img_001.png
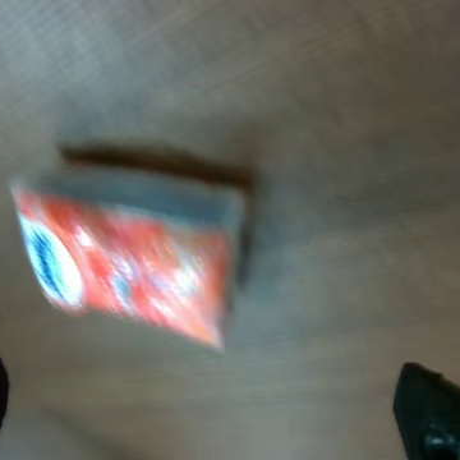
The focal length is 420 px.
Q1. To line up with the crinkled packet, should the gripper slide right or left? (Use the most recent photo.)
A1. left

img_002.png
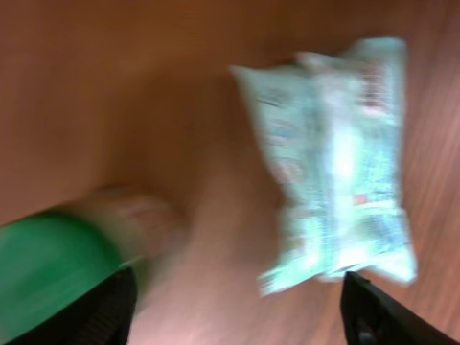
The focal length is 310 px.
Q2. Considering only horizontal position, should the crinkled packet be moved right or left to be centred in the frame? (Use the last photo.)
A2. left

